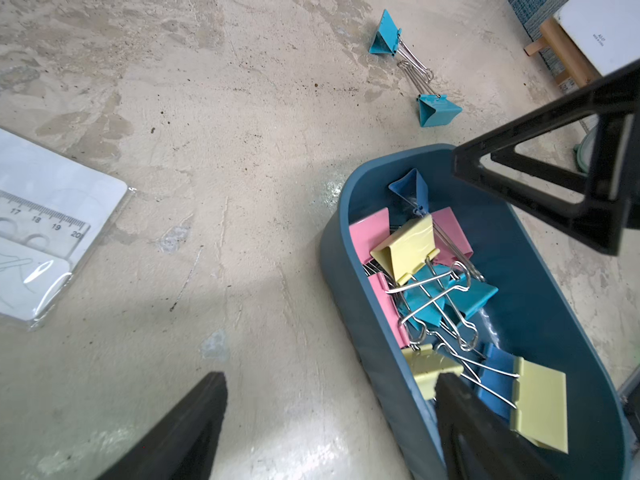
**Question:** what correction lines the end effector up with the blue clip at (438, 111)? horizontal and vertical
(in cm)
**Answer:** Right 11.4 centimeters and up 6.7 centimeters.

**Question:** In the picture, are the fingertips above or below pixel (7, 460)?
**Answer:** Above.

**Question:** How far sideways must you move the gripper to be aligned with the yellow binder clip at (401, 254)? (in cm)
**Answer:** Right 4.7 centimeters.

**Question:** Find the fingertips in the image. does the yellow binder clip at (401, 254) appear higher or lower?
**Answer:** Higher.

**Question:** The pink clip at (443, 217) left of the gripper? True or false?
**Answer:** False.

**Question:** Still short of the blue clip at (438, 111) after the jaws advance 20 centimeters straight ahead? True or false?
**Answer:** True.

